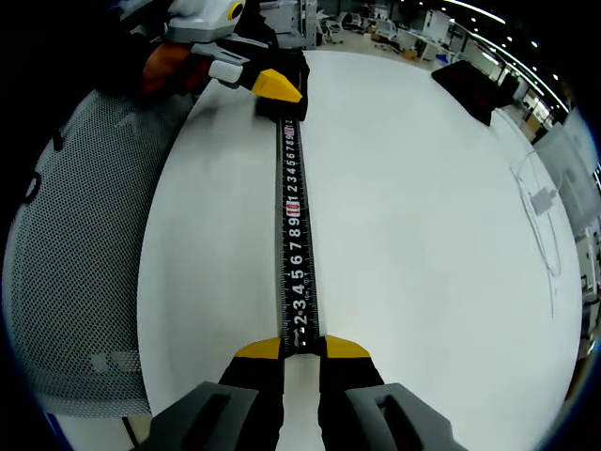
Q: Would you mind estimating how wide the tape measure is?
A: approximately 2.1 cm
